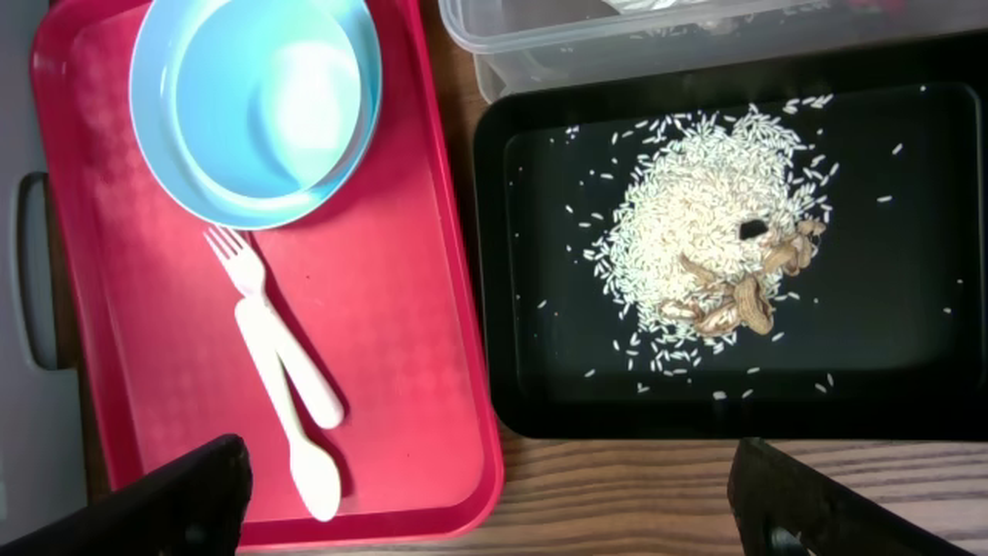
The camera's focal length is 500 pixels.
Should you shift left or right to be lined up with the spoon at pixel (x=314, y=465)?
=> left
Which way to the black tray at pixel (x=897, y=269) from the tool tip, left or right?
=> right
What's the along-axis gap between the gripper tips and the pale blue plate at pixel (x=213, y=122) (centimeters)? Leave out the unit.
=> 26.7
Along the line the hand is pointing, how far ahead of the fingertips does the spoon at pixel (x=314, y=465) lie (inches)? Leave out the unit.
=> 7.0
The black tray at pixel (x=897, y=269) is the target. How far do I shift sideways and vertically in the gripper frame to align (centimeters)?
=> right 21.5 and down 3.4
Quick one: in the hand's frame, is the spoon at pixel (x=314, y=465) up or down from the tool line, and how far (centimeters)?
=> down 18.2
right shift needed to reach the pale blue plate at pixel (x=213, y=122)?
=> no
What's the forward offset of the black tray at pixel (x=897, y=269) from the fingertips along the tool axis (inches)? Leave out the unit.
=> 6.7
